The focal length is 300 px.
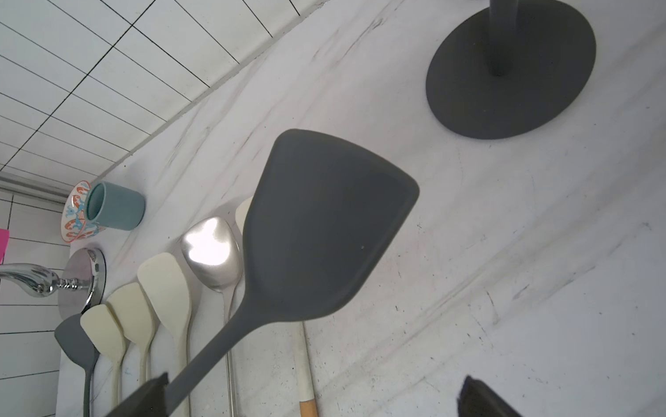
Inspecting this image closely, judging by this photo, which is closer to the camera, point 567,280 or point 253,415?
point 567,280

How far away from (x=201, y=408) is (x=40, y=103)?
1.866 ft

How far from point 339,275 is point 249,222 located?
0.226 feet

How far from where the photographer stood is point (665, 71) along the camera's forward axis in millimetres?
255

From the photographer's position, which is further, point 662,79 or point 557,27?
point 557,27

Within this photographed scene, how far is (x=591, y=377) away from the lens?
22.7 cm

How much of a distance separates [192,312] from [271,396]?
17.7 cm

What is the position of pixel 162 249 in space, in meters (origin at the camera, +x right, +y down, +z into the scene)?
(-0.298, 0.068, 0.495)

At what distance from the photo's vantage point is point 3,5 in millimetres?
386

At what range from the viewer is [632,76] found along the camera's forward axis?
264mm

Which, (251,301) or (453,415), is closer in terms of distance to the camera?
(251,301)

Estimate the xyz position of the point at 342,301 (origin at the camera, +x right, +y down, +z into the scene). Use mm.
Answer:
(4, 41, 140)

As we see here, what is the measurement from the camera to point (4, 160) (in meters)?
0.593

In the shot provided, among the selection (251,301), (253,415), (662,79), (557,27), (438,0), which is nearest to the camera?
(251,301)

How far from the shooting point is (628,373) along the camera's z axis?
0.219 metres

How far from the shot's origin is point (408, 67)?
0.363m

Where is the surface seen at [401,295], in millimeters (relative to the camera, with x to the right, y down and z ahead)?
(68, 83, 301)

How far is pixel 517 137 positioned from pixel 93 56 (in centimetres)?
61.1

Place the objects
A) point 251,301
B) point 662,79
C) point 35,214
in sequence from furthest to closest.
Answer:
point 35,214 → point 662,79 → point 251,301

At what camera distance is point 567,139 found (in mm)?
273

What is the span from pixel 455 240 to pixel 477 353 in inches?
3.74

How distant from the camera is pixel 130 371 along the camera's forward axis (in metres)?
0.457

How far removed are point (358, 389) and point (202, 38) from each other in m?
0.532
